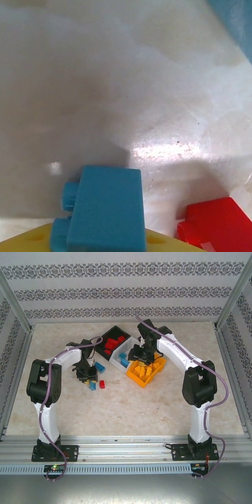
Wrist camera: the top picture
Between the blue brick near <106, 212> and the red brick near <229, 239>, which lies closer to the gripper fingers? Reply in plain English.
Of the blue brick near <106, 212> and the red brick near <229, 239>, the one the claw is nearest to is the blue brick.
